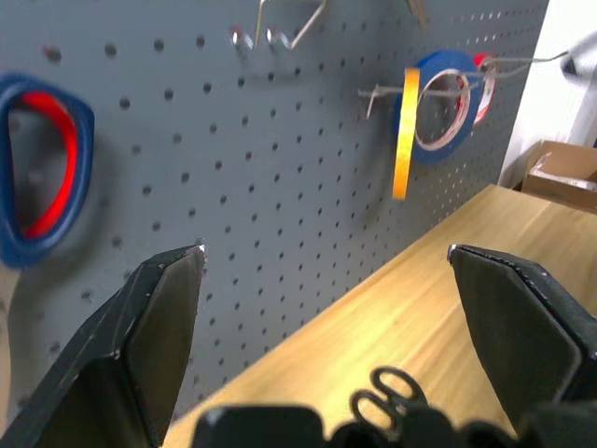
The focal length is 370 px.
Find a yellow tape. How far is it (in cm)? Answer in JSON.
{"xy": [411, 74], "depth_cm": 28.8}
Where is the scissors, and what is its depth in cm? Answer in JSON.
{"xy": [23, 246], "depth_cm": 14.8}
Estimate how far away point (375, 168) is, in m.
0.36
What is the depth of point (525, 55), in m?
0.52
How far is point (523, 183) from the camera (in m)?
1.09
